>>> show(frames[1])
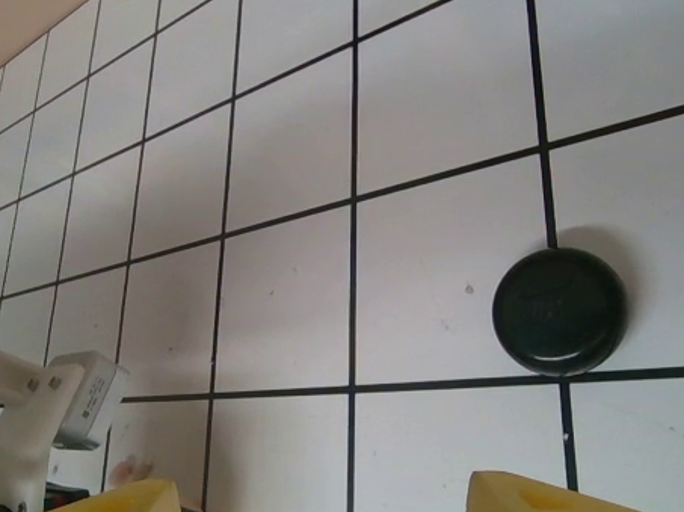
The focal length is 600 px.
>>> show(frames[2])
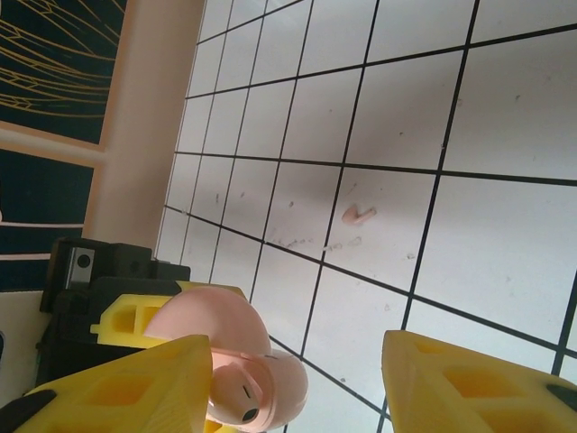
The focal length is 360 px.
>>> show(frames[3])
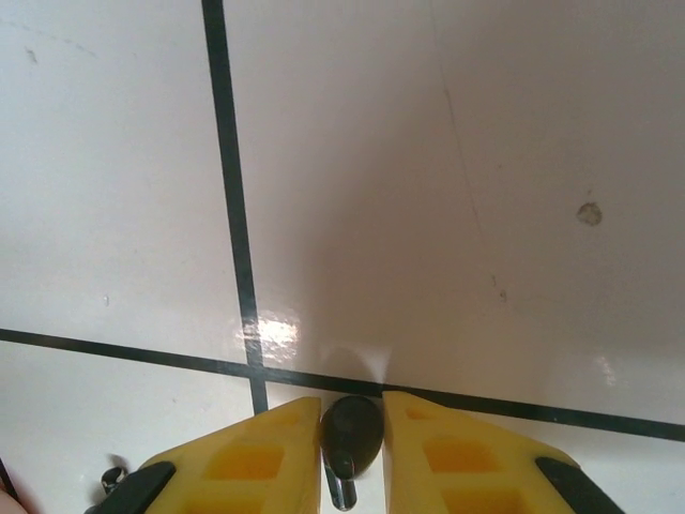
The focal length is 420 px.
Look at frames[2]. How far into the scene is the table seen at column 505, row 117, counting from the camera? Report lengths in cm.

about 25.0 cm

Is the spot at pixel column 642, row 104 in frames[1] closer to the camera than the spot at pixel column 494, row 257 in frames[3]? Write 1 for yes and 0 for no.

0

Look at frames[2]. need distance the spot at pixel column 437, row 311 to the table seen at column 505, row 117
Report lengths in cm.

about 14.8 cm

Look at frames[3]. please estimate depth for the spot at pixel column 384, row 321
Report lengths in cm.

about 8.4 cm

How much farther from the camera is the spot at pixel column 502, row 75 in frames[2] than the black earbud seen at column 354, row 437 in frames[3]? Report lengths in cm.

16.6 cm

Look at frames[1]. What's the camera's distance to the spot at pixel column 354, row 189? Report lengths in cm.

about 32.4 cm

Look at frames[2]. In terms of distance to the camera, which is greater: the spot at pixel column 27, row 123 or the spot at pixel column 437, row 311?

the spot at pixel column 27, row 123

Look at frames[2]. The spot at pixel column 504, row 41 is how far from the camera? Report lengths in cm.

about 25.6 cm

